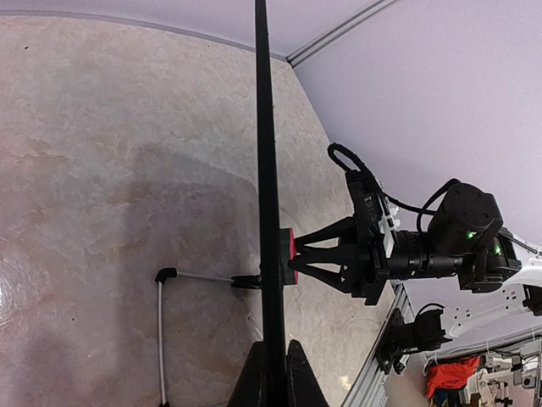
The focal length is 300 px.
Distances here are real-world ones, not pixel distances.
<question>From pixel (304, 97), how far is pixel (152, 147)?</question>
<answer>I get 20.0in.</answer>
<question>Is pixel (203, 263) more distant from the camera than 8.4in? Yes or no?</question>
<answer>Yes</answer>
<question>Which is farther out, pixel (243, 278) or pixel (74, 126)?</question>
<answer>The more distant is pixel (243, 278).</answer>
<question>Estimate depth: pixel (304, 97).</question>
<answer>About 29.3in.</answer>
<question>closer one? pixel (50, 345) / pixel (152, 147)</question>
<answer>Pixel (50, 345), it seems.</answer>
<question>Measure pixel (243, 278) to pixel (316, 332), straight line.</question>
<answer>It's about 6.9in.</answer>
